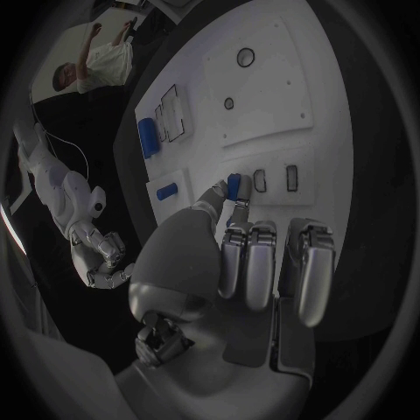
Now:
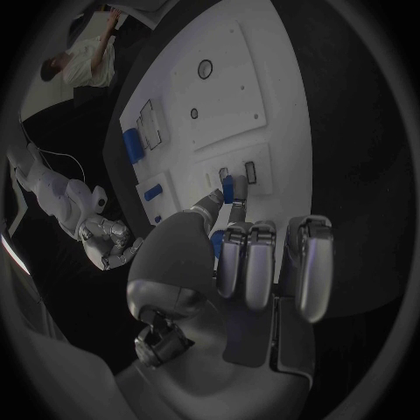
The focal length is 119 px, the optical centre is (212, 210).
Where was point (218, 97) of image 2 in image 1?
[260, 88]
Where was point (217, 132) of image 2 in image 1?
[256, 127]
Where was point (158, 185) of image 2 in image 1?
[173, 184]
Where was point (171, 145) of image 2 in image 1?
[194, 139]
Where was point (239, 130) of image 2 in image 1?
[282, 128]
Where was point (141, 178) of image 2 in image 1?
[153, 174]
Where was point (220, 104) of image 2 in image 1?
[262, 96]
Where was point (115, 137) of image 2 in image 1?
[127, 130]
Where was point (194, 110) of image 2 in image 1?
[229, 100]
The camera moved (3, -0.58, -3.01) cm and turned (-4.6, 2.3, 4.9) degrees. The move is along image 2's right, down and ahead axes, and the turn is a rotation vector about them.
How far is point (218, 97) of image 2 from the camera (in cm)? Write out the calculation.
Same point in image 1: (260, 88)
Lens distortion: too large to triangulate
Depth ≈ 11.7 cm
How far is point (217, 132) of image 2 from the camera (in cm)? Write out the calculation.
Same point in image 1: (256, 127)
Lens distortion: too large to triangulate
Depth ≈ 13.7 cm
